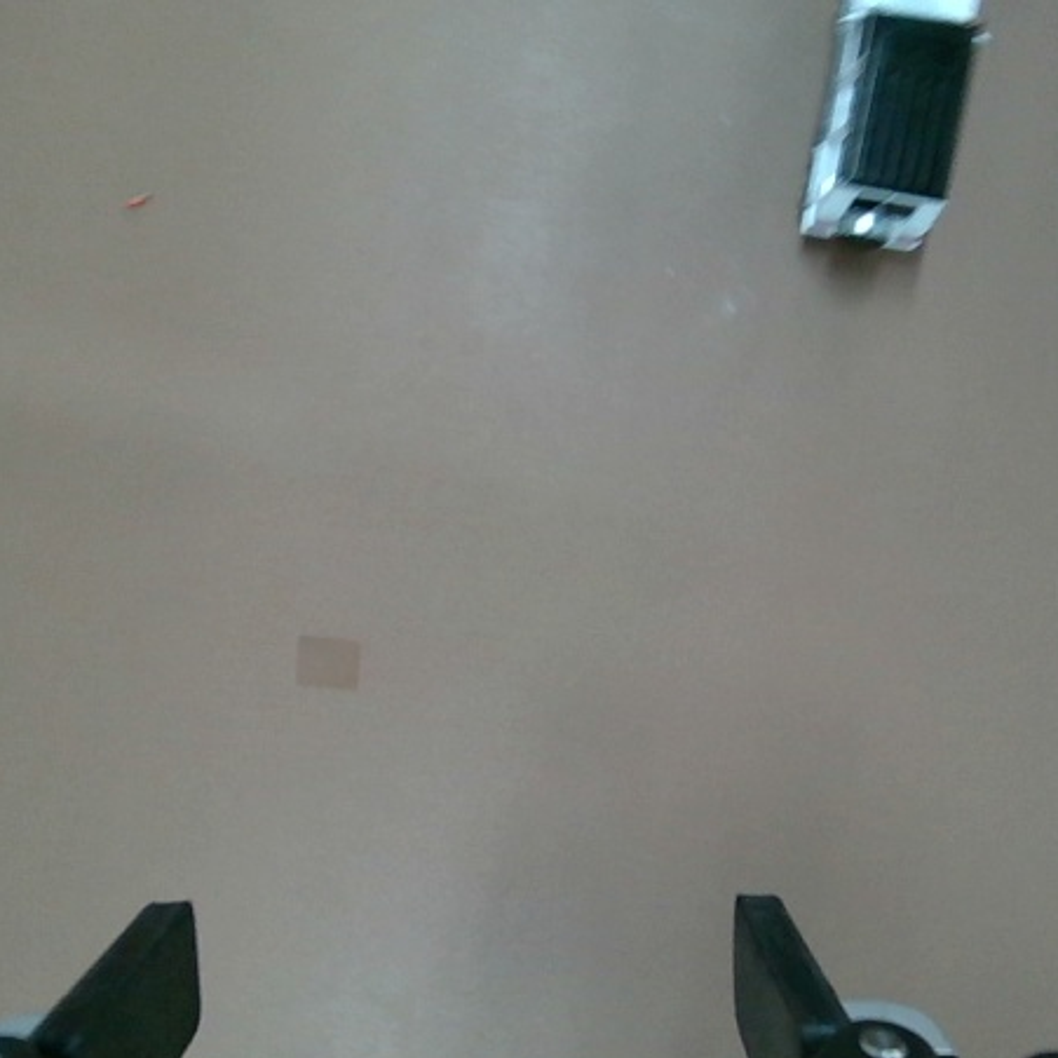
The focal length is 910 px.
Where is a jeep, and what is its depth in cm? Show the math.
Location: (897, 123)
Edges: (825, 106), (958, 133)
Size in the image = √((958 − 825)² + (133 − 106)²) = 136 px
Actual size ≈ 5.6 cm
Distance = focal length × actual size ÷ size in the image = 910 × 5.6 ÷ 136 = 37.5 cm
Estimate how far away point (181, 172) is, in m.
0.41
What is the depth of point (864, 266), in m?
0.40
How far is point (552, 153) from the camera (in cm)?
40.5
